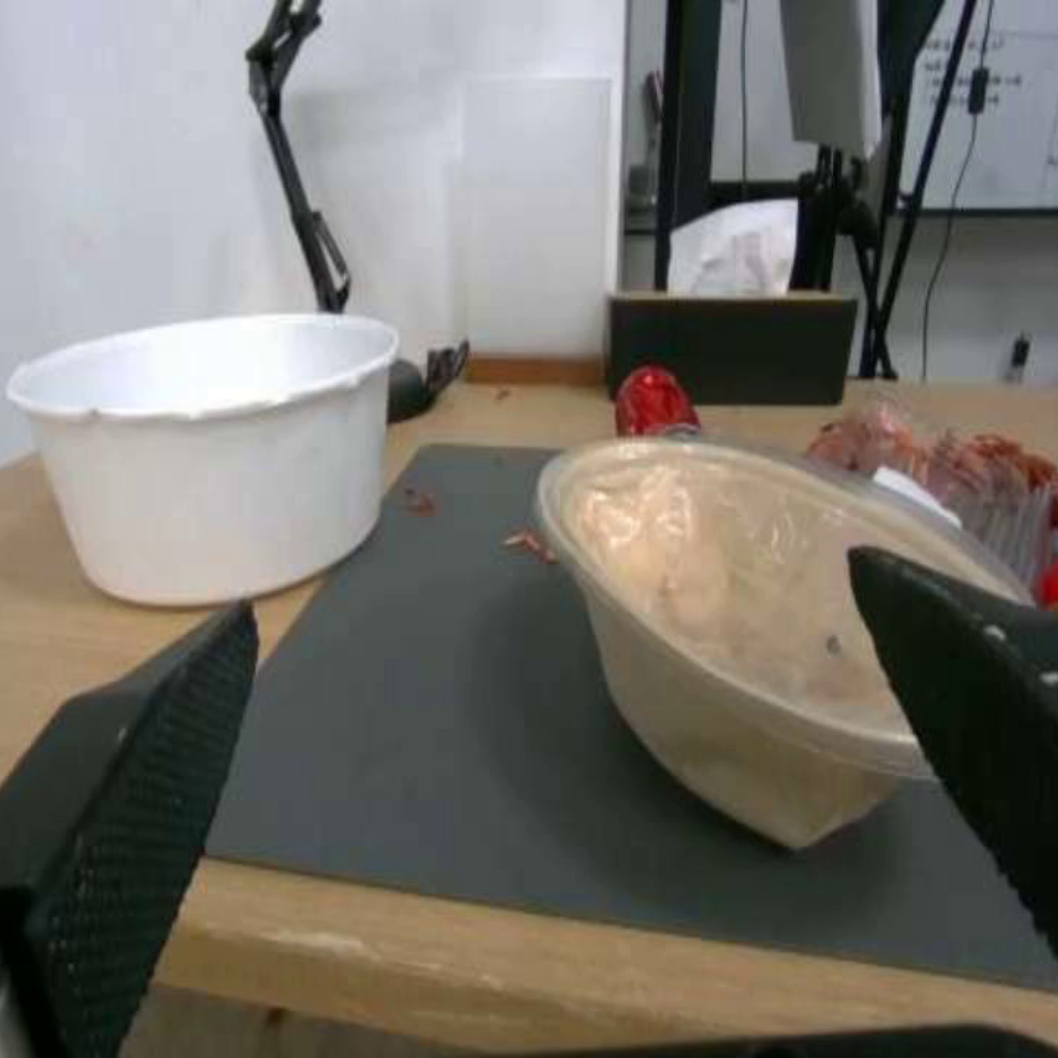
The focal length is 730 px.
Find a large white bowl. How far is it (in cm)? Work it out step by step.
Location: (212, 445)
Opposite edges: (53, 488), (384, 430)
Span in pixels = sqrt((384 - 53)^2 + (488 - 430)^2) = 336 px
Physical span ≈ 17.8 cm
Depth = focal length * physical span / span in pixels = 730 * 17.8 / 336 = 38.7 cm
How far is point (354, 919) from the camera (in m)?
0.23
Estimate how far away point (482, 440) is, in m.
0.62
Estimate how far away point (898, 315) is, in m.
2.55
